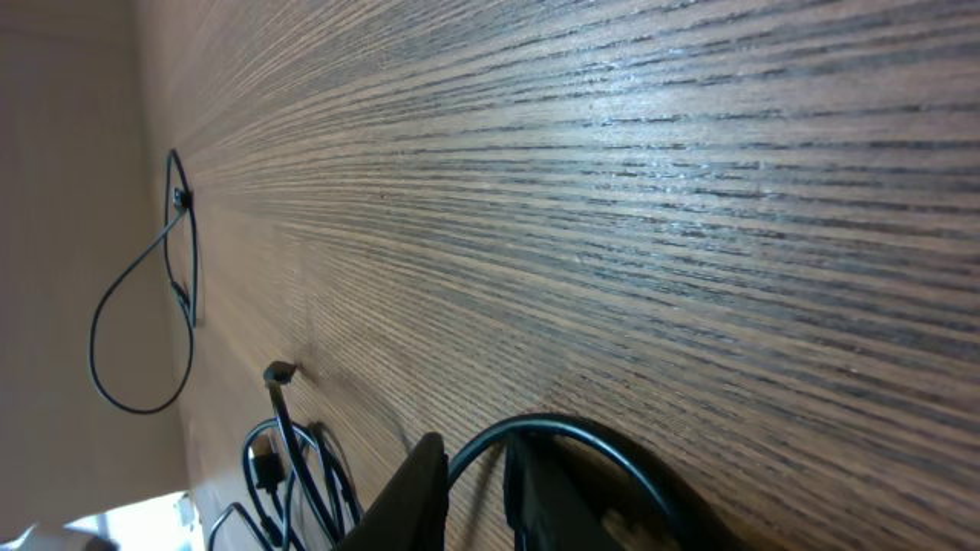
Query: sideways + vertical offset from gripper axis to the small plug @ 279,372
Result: left: 3.4 inches, down: 2.0 inches
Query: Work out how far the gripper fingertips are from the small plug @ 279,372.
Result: about 5.4 inches
